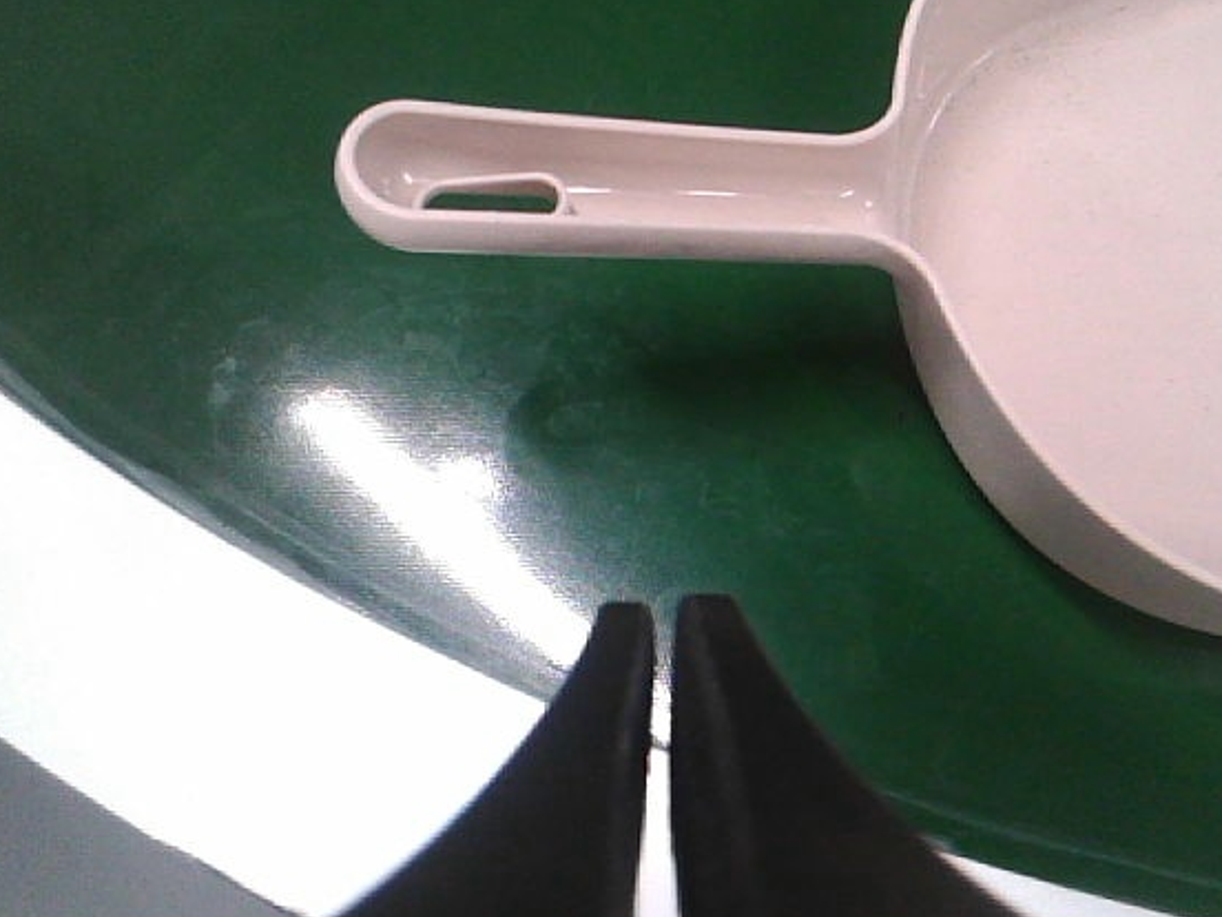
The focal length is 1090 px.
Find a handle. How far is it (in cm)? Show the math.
Location: (432, 176)
Edges: (336, 171), (880, 198)
Apparent size = √((880 - 336)² + (198 - 171)²) = 545 px
True size ≈ 11.9 cm
Depth = focal length · true size / apparent size = 1090 · 11.9 / 545 = 23.8 cm
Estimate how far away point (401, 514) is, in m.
0.292
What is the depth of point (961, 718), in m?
0.269
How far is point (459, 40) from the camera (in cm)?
35.2
